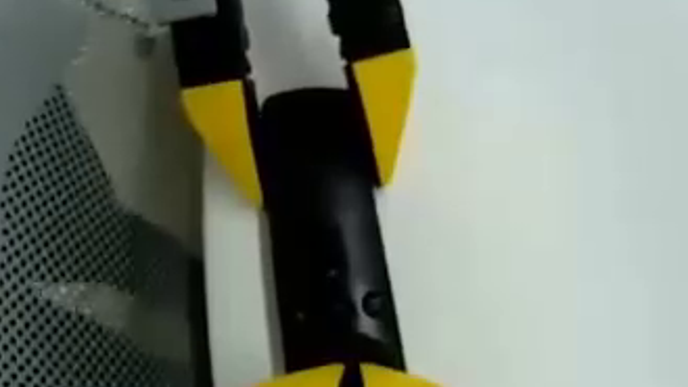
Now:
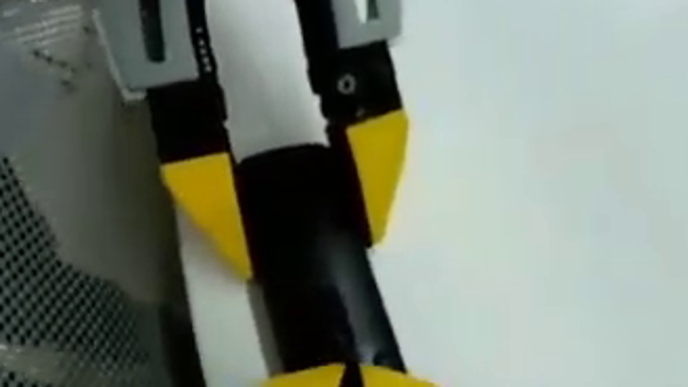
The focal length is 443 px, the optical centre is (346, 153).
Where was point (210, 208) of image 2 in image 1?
[223, 132]
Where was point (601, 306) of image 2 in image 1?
[615, 282]
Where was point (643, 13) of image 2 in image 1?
out of view
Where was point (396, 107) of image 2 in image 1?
[404, 46]
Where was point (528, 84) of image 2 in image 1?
[564, 47]
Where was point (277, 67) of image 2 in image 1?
[311, 18]
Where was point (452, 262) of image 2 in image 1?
[461, 214]
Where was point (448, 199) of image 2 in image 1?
[465, 152]
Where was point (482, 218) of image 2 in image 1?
[497, 174]
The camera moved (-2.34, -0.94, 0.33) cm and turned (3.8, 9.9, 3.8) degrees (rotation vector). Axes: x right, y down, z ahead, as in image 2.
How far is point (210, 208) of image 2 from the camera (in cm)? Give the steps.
In image 1: (223, 132)
Lens distortion: small
Without the rotation = (223, 132) rotated by (-3.8, -9.9, -3.8) degrees = (135, 172)
Shift in x = 135 − 210 = -75 px
Pixels from centre = 135 − 346 = -211 px
Depth = (focal length × move right − pixels from centre × move ahead) / shift = (443 × (-2.34) − (-211) × 0.33) / (-75) = (-1036.62 − (-69.63)) / (-75) = -966.99 / (-75) = 12.9 cm
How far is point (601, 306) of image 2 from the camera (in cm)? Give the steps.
In image 1: (615, 282)
Lens distortion: too large to triangulate
Estimated depth ≈ 15.4 cm
